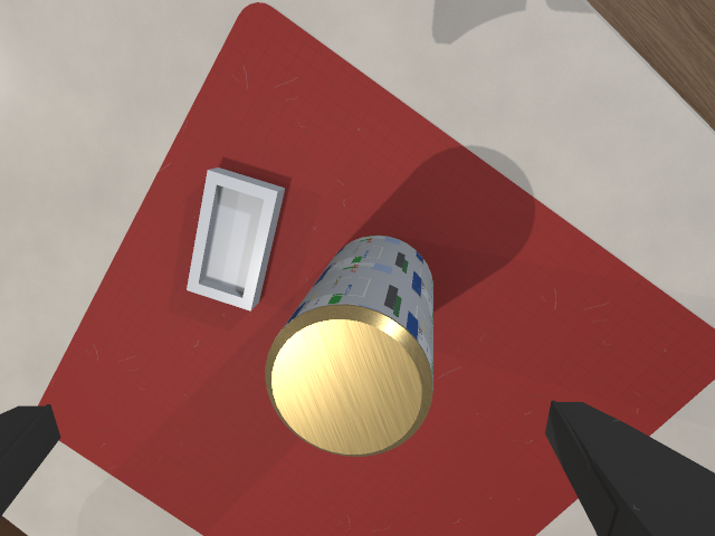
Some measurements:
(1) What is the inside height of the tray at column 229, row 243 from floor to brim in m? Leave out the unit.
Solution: 0.008
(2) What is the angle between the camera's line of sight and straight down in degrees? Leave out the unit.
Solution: 19
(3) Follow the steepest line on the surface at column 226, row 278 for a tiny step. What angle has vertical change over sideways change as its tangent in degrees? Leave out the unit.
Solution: 0
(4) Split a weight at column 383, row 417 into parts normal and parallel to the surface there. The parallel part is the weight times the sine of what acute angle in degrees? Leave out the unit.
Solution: 0
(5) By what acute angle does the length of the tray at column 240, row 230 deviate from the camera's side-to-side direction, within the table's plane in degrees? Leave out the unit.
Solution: 74
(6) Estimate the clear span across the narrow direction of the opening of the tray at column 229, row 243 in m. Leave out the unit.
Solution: 0.029
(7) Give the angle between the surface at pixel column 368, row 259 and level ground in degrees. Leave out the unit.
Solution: 90
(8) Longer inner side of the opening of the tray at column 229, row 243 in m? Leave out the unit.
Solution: 0.064
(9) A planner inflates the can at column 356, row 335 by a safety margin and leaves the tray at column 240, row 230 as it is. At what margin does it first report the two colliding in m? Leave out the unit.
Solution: 0.038
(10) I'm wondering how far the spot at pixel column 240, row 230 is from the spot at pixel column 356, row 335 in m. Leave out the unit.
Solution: 0.146
